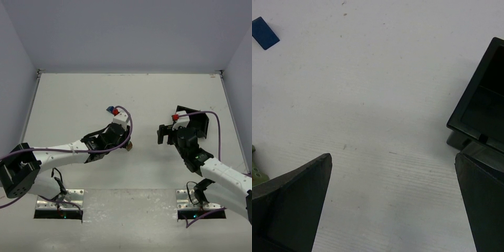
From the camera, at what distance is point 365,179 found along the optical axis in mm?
249

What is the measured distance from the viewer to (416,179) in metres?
0.24

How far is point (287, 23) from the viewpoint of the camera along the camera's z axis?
36.5 centimetres

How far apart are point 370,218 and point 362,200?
0.02m

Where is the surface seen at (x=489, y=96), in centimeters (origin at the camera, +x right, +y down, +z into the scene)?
(15.1, -3.9, 26.6)

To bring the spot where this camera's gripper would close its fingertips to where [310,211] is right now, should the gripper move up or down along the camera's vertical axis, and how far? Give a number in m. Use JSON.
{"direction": "down", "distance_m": 0.027}

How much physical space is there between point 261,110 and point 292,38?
132 mm

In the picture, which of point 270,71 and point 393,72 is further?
point 270,71

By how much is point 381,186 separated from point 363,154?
0.04 meters

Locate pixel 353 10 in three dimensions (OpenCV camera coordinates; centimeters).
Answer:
(-4.1, -19.5, 35.4)

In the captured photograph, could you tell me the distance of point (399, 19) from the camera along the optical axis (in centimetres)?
33.3

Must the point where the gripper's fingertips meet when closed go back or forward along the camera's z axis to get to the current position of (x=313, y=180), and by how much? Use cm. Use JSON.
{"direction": "back", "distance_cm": 2.9}

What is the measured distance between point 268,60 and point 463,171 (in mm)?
337

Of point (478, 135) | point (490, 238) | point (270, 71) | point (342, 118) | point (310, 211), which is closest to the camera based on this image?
point (490, 238)

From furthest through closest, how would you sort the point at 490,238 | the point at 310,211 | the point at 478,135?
the point at 478,135
the point at 310,211
the point at 490,238

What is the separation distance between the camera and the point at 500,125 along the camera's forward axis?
251 mm

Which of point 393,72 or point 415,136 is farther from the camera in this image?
point 393,72

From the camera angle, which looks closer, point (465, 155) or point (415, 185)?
point (465, 155)

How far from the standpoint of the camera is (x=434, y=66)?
292 millimetres

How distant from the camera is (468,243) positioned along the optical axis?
0.21m

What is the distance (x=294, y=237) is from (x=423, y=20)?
0.34 metres

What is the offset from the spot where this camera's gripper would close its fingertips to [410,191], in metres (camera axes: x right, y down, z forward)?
(0.026, 0.056, 0.088)

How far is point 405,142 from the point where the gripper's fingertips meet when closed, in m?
0.11

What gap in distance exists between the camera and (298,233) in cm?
10.1

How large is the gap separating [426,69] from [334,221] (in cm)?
23.0

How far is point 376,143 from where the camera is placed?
26.3 centimetres

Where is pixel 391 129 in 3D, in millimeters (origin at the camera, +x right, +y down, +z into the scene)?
(18, 5, 267)
